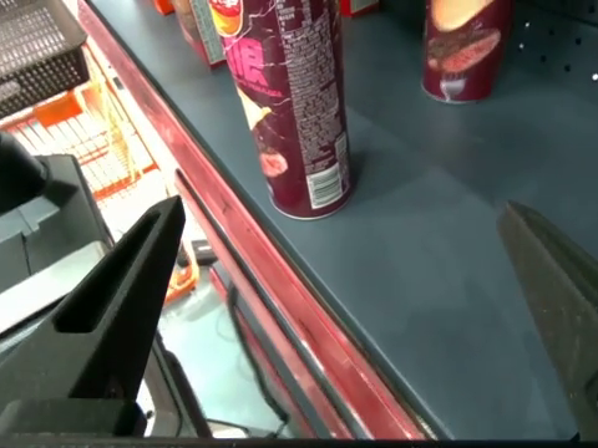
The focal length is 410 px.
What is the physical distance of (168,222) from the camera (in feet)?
0.37

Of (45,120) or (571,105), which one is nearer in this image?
(571,105)

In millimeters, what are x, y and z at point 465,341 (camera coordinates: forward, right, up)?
(231, 95, -68)

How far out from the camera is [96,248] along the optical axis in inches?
18.30

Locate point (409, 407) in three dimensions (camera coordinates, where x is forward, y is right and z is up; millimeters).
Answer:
(221, 60, -101)

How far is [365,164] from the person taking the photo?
34.3 cm

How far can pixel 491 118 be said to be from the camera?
0.35 metres

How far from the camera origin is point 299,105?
0.24 m

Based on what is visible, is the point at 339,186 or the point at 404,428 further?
the point at 339,186

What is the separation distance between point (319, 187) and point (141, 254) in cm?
20.8

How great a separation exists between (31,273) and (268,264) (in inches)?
12.01

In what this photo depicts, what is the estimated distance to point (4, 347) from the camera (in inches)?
16.66

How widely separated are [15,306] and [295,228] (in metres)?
0.33

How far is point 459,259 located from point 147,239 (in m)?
0.22

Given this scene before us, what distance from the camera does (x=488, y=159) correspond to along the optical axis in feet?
1.04

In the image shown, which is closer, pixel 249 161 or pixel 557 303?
pixel 557 303

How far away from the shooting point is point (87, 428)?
62mm
